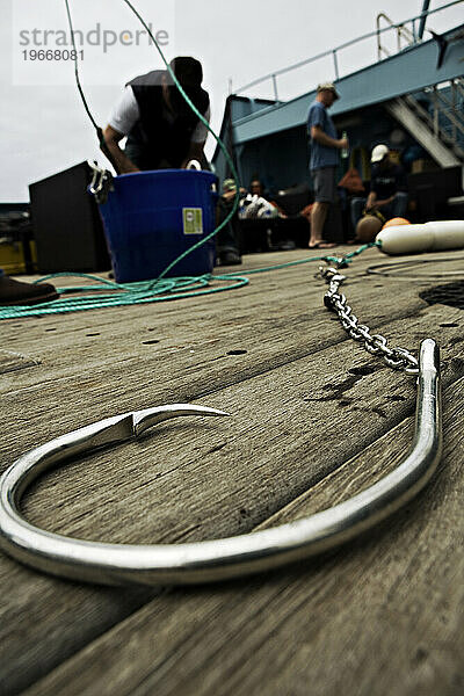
[INFO] depth of the person in black shirt at (160, 120) (feet): 10.2
[INFO] the blue plastic bucket - width (feet): 1.6
[INFO] the person in black shirt at (160, 120) measured width (feet): 1.9
